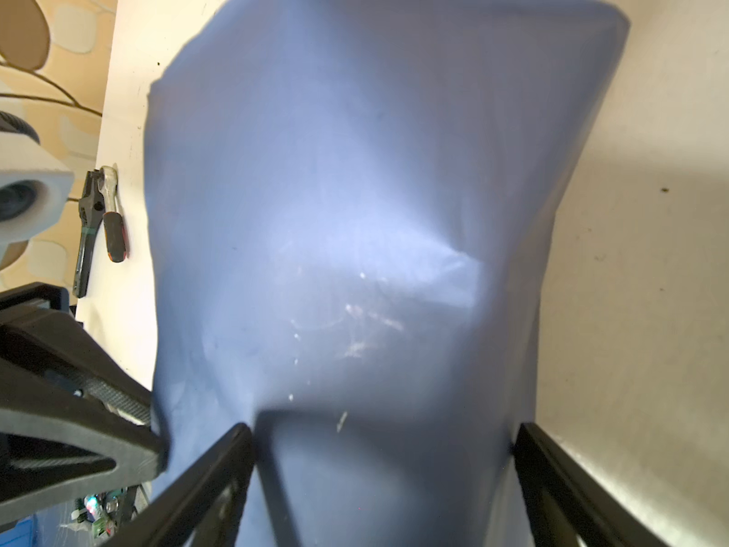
Q: closer to camera: the point at [328, 245] or the point at [49, 210]?
A: The point at [328, 245].
Q: Find the difference in distance from the camera, the point at [41, 463] versus the point at [682, 126].
A: ~5.2 cm.
Q: What's the camera depth reading for the point at [567, 310]?
A: ~10.8 cm.
Q: Which is farther away in this picture, the point at [515, 510] or the point at [131, 474]?
A: The point at [131, 474].
Q: What is the direct line distance between the point at [567, 310] and the point at [515, 510]?
A: ~6.6 cm.
